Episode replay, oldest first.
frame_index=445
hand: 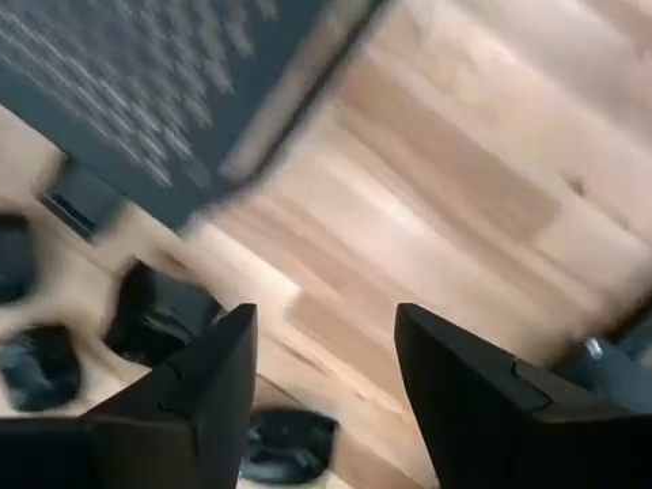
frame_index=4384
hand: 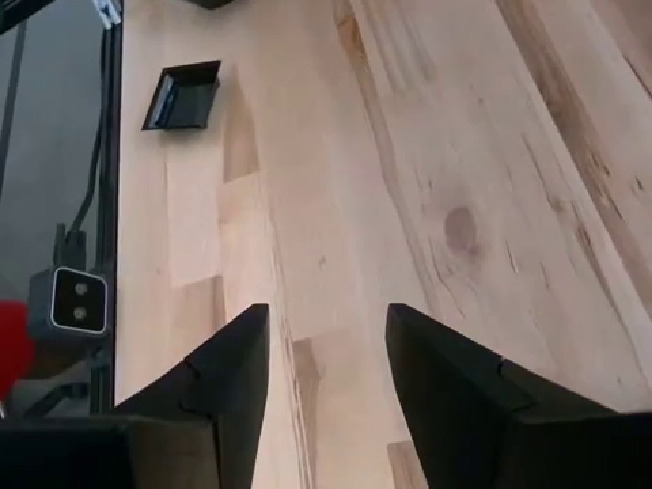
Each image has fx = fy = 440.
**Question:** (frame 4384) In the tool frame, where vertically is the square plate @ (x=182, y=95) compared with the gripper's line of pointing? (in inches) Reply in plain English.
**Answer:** For the arm to point straight at the square plate @ (x=182, y=95), its up/down shift in the gripper's own frame is 1.7 inches up.

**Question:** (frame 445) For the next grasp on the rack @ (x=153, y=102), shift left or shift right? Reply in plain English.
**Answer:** Relative to the gripper, the rack @ (x=153, y=102) is on the left.

